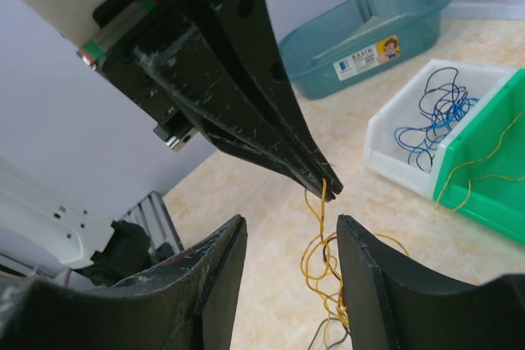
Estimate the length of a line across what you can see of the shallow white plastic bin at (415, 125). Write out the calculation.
True size ~ 18.7 cm
Edge pixels: (388, 178), (464, 63)
Size in the image = sqrt((464 - 388)**2 + (178 - 63)**2) = 138 px
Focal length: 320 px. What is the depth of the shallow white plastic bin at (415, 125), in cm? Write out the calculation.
Distance = focal length * true size / size in the image = 320 * 18.7 / 138 = 43.4 cm
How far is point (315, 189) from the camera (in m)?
0.174
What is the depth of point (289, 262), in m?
0.443
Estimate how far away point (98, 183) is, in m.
0.688
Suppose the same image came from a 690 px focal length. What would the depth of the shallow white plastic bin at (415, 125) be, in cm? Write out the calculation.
Distance = focal length * true size / size in the image = 690 * 18.7 / 138 = 93.5 cm
